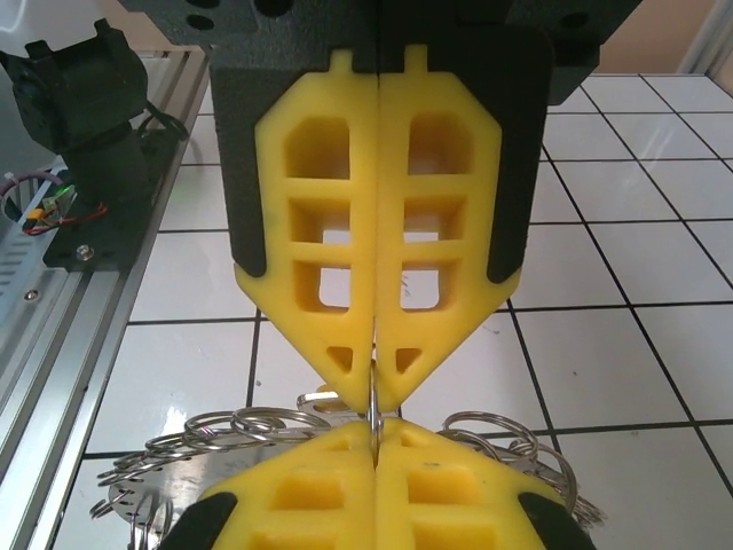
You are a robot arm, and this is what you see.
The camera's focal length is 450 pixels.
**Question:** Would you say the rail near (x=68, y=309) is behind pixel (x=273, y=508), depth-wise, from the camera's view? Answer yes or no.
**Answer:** Yes

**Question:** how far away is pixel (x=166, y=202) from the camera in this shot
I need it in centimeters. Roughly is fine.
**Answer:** I'd estimate 43cm.

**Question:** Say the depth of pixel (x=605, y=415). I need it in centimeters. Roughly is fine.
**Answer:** Roughly 31cm from the viewpoint.

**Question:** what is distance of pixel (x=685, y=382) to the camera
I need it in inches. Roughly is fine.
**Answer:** Somewhere near 13in.

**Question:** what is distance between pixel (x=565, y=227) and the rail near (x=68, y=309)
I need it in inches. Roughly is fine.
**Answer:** Straight line: 17in.

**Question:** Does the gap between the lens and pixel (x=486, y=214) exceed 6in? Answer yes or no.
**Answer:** No

